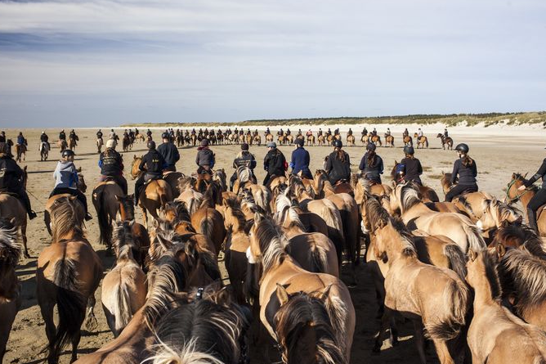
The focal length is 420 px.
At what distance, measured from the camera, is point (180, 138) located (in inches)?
1800

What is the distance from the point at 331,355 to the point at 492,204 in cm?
582

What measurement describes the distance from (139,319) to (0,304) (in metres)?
2.33

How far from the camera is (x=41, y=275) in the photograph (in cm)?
509

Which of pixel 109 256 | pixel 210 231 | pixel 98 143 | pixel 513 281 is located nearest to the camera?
pixel 513 281

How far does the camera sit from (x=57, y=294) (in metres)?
4.91

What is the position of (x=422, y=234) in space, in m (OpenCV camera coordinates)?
(2.26, 0.79, 6.37)

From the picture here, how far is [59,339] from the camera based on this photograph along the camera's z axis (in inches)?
193

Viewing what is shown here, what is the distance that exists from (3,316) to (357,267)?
20.8 ft

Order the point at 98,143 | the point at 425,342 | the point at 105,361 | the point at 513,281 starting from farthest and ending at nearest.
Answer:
the point at 98,143 > the point at 425,342 > the point at 513,281 > the point at 105,361

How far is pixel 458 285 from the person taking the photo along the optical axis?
14.0 feet

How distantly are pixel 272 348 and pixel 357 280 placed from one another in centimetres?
311

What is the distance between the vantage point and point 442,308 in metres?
4.25

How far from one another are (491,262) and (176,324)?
3079 millimetres

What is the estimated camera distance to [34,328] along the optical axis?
6.14 m

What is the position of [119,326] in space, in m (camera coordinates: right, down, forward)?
(-1.59, 1.50, 4.40)

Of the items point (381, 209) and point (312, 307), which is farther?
point (381, 209)

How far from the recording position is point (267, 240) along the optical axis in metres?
5.03

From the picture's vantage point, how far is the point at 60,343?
16.1ft

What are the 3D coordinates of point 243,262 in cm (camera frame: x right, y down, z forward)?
(-45, 120, 634)

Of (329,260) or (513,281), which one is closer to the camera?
(513,281)

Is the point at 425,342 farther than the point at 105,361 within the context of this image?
Yes

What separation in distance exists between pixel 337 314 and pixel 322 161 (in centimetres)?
2595
